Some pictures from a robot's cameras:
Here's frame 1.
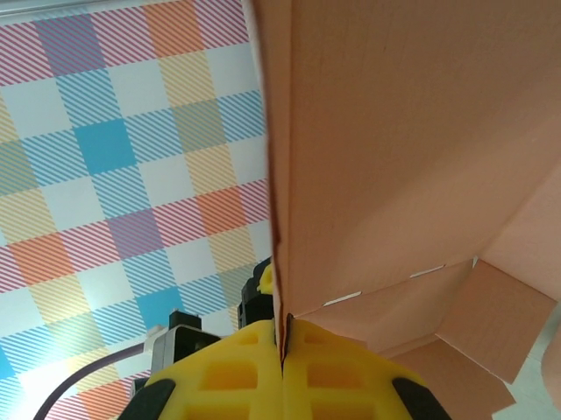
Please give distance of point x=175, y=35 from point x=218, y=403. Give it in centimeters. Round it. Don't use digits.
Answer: sixty-eight centimetres
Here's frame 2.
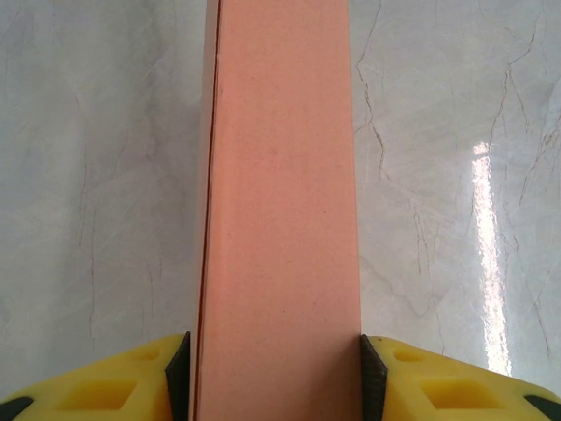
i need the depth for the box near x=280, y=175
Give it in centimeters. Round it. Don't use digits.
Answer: nine centimetres
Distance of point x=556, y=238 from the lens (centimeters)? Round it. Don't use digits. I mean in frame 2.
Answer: nineteen centimetres
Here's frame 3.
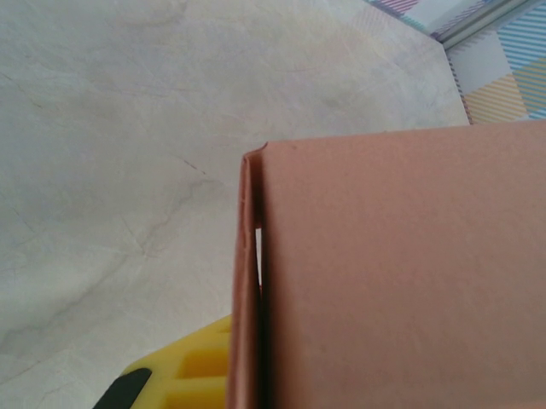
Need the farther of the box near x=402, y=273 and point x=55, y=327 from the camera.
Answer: point x=55, y=327
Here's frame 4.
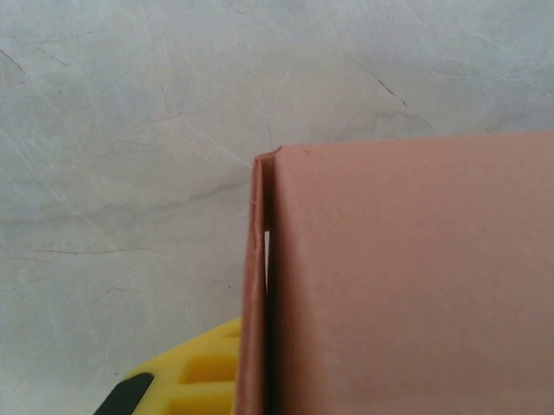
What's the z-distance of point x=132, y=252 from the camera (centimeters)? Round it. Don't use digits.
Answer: thirteen centimetres
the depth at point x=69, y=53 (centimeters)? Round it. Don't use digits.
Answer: fifteen centimetres
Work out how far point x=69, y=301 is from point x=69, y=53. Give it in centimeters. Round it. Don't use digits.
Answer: eleven centimetres
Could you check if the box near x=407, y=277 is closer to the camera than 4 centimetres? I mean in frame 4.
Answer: no
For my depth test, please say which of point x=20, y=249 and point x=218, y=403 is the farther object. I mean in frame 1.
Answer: point x=20, y=249
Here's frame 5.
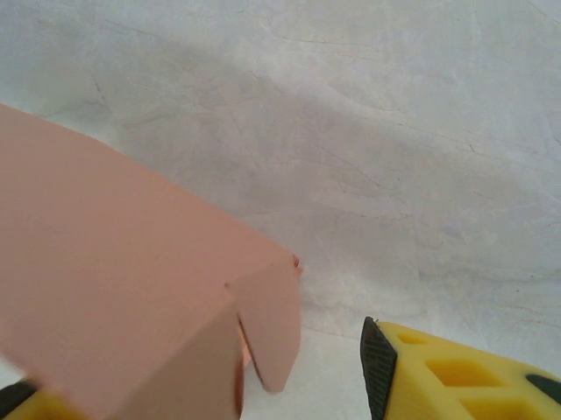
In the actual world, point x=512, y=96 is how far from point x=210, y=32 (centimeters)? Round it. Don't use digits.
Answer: twenty-three centimetres
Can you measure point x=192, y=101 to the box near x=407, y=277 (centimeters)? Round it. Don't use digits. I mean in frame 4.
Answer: twelve centimetres
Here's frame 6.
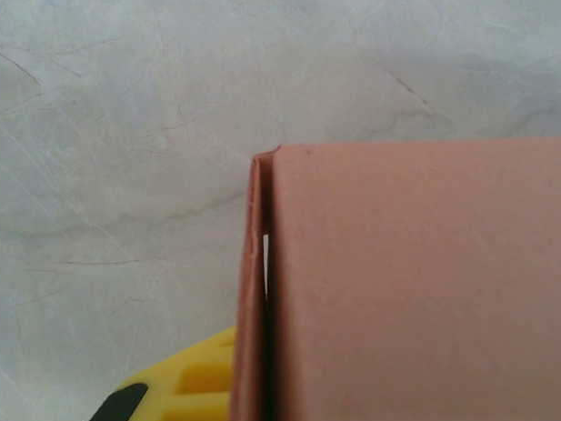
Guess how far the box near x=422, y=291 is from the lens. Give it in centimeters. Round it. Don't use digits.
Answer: five centimetres
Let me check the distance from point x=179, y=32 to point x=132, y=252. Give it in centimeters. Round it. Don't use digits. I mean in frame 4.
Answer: ten centimetres
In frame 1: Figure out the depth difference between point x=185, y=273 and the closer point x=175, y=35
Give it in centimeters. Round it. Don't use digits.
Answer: ten centimetres
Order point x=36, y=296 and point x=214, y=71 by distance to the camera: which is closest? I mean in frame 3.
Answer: point x=36, y=296
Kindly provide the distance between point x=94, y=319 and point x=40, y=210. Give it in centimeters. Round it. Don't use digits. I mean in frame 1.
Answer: twenty-four centimetres
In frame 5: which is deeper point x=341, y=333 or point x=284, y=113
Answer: point x=284, y=113
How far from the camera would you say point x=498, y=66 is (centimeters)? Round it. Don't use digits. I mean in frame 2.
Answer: twenty-two centimetres
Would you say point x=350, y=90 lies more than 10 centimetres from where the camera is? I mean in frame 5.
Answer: yes
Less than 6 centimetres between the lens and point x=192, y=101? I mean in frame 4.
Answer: no
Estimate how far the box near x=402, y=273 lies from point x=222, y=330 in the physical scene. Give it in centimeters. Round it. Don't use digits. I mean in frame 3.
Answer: four centimetres
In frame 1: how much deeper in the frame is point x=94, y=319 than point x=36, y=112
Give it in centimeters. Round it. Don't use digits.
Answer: ten centimetres
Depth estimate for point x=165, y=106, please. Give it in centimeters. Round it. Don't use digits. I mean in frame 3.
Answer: twenty-three centimetres
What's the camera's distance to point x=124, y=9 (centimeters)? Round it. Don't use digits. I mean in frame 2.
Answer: twenty-three centimetres
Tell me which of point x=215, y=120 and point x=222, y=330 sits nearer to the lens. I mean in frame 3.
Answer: point x=222, y=330
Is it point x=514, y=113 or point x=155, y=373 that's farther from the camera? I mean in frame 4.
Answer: point x=514, y=113
